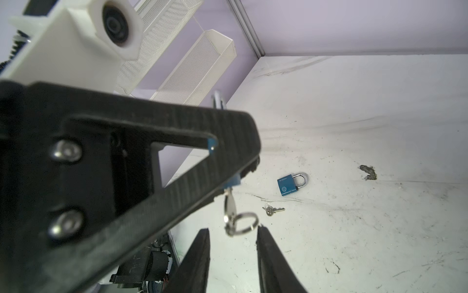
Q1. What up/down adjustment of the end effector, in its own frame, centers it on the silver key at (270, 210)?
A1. down: 21.1cm

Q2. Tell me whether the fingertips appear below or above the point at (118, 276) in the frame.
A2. above

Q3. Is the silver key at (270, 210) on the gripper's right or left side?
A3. right

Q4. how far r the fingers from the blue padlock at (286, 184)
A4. roughly 30.3cm

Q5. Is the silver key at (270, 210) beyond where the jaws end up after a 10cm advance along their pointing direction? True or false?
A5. true

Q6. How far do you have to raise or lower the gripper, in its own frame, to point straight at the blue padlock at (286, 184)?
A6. down: 15.8cm

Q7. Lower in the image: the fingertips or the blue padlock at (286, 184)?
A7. the fingertips

